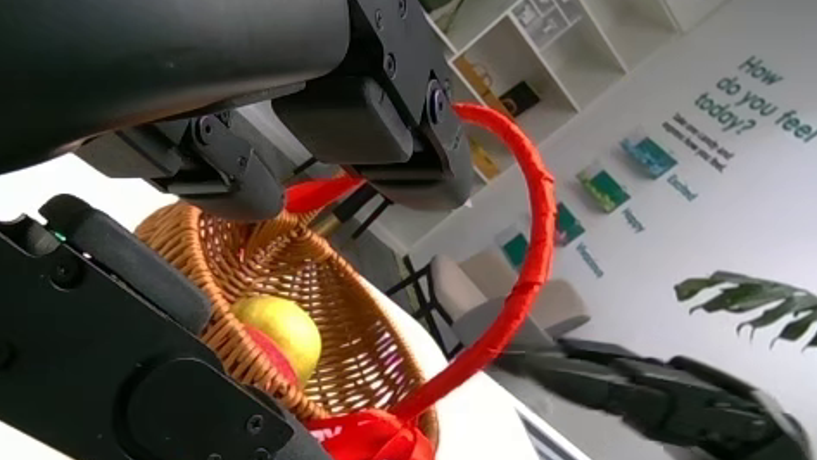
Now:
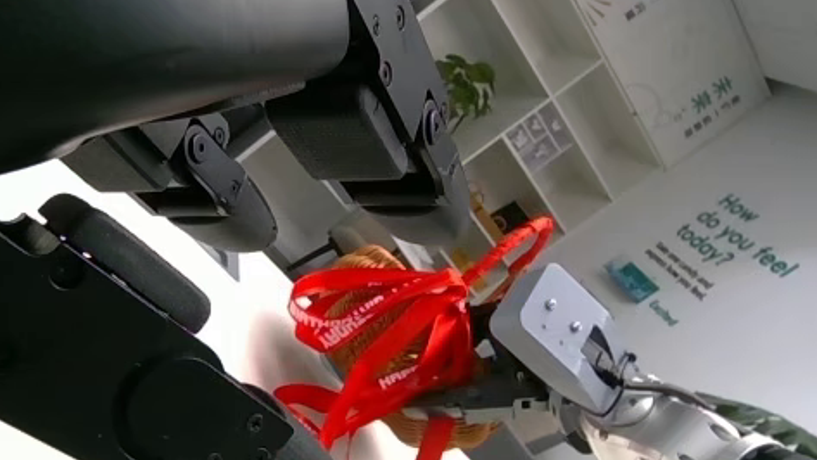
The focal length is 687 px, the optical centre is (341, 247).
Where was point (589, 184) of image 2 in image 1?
[602, 56]
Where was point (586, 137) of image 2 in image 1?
[597, 6]
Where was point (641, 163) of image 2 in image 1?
[656, 29]
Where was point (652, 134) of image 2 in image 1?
out of view
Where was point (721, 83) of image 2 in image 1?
out of view
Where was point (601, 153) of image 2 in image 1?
[614, 22]
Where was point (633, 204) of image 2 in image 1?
[648, 75]
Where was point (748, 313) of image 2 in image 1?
[770, 182]
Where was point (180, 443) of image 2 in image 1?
on the gripper
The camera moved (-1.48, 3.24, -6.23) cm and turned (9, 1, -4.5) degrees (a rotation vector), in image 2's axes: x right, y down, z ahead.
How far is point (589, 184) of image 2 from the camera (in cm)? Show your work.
Same point in image 1: (602, 56)
Lens distortion: small
Corrected for the turn = (602, 56) rotated by (-9, -1, 4.5) degrees = (591, 189)
Shift in y = 189 - 184 = 5 px, too small to triangulate
Depth by eye ≈ 421.1 cm
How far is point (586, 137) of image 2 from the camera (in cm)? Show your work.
Same point in image 1: (597, 6)
Lens distortion: small
Corrected for the turn = (597, 6) rotated by (-9, -1, 4.5) degrees = (587, 142)
Shift in y = 142 - 137 = 5 px, too small to triangulate
Depth by eye ≈ 409.1 cm
